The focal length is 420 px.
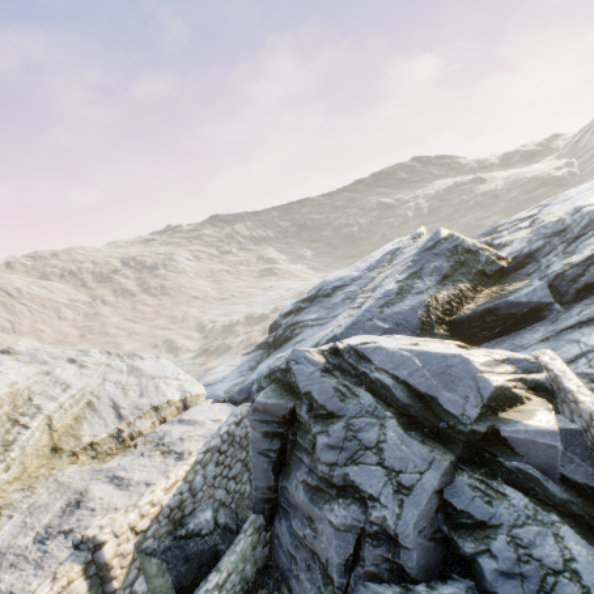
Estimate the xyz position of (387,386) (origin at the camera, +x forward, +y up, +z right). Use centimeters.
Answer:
(917, -197, 198)

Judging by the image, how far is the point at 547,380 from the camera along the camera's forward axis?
9412 millimetres

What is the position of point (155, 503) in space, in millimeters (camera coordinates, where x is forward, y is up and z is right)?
(8662, -4285, -2950)

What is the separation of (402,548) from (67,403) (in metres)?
12.3

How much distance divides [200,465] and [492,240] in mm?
16558

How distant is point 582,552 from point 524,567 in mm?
959

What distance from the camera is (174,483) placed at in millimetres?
9305

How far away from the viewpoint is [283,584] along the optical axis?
9.40 metres

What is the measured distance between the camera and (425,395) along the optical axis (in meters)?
8.86

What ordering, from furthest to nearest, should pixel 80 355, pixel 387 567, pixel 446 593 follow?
pixel 80 355, pixel 387 567, pixel 446 593

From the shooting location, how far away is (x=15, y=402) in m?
13.9

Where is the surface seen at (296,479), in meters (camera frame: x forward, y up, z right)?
(9.52, -4.15, -0.02)

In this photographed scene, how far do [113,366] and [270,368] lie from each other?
942cm

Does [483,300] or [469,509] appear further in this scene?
[483,300]

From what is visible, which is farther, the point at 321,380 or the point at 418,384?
the point at 321,380

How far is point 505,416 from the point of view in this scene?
8.34m

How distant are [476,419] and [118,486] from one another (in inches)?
341

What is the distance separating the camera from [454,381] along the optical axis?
29.1 ft

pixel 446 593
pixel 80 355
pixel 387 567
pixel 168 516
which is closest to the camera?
pixel 446 593

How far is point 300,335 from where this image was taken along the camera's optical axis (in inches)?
672

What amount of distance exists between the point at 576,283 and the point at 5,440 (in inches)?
715

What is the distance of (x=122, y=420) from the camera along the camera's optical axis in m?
14.3

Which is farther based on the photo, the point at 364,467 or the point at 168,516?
the point at 168,516
